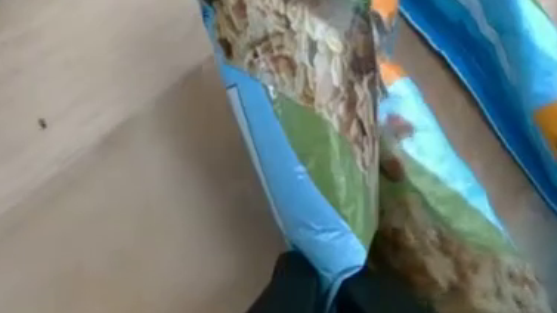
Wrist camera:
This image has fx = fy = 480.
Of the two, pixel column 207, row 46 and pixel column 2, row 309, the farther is pixel column 207, row 46.
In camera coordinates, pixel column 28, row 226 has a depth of 10.9 centimeters.
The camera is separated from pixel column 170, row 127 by 12.6 centimeters.
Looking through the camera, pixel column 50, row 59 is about 12.1 centimeters away.
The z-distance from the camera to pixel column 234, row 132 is 13.2 centimeters.
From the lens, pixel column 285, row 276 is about 9.0 centimeters away.
